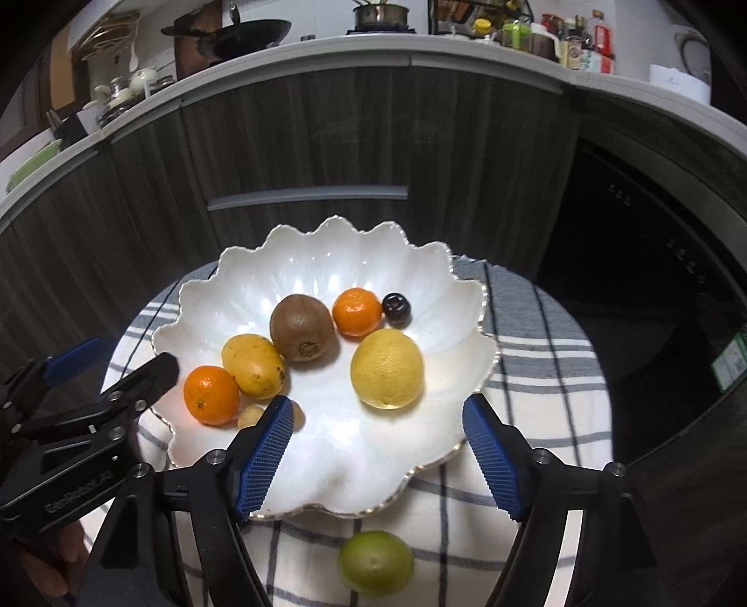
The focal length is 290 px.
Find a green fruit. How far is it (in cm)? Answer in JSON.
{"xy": [374, 561], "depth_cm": 12.0}
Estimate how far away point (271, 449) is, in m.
0.09
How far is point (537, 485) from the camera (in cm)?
6.2
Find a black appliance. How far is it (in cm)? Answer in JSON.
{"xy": [616, 264], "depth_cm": 39.6}
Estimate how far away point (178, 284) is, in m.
0.35
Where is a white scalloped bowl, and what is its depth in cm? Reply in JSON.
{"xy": [351, 458], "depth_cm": 19.3}
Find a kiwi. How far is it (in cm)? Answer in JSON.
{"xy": [302, 329], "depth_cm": 22.2}
